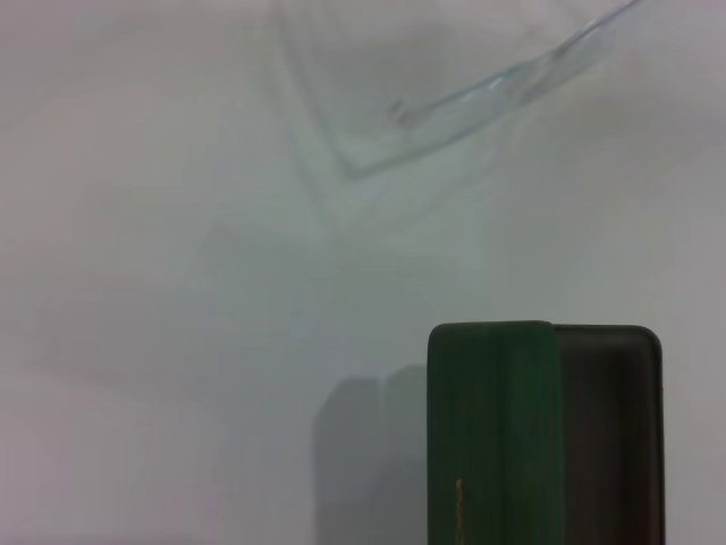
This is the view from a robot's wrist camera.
Operator: Checking: how far is point x=236, y=30 from my camera right now? Round it.
Robot: Around 35 centimetres.
Operator: At what distance from the camera does point x=453, y=136 appear? Round it.
Robot: Somewhere near 34 centimetres.
Operator: Tell me the distance from the viewpoint to point x=608, y=288. Round it.
Robot: Roughly 33 centimetres.
Operator: depth from camera for point x=51, y=408
Round it.
Robot: Maybe 30 centimetres.
Operator: Point x=411, y=270 is how far from the camera? Round it.
Robot: It's 33 centimetres away.
Operator: Distance, point x=453, y=136 to point x=608, y=288? Round it.
Robot: About 10 centimetres apart.
Operator: How far from point x=236, y=30 is point x=411, y=270? Round it.
Robot: Roughly 15 centimetres.
